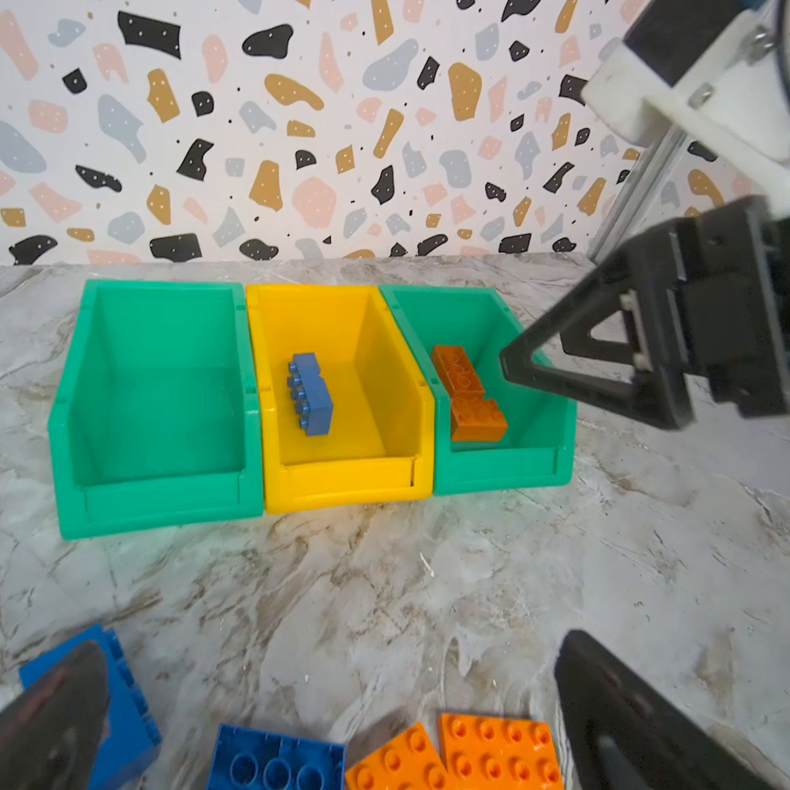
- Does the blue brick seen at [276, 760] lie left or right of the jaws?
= left
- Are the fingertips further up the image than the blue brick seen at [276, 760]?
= yes
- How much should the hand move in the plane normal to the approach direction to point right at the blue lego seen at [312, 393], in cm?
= left: 1.5; down: 7.4
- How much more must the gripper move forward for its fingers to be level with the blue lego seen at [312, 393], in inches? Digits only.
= 10.6
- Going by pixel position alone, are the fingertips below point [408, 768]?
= no
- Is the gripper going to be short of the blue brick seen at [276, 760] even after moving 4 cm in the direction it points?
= yes
